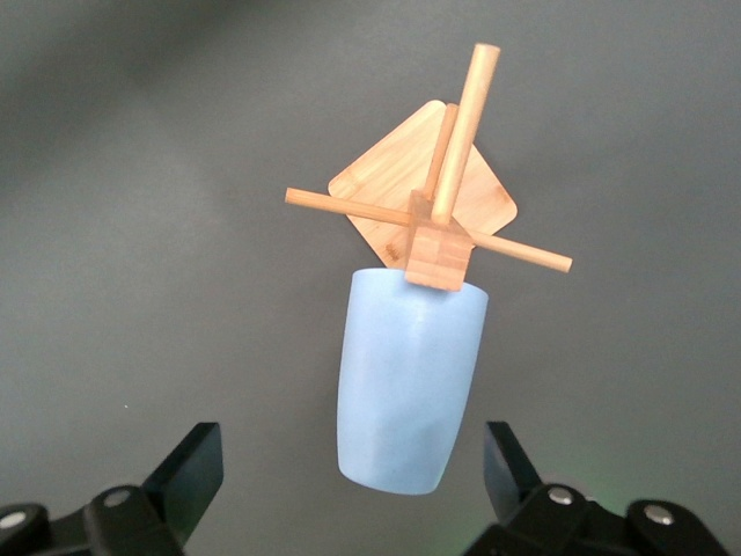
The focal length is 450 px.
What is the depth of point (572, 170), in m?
0.50
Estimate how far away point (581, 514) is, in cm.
9.8
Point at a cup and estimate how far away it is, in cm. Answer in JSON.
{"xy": [412, 336], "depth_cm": 20.4}
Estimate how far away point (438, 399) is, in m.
0.21
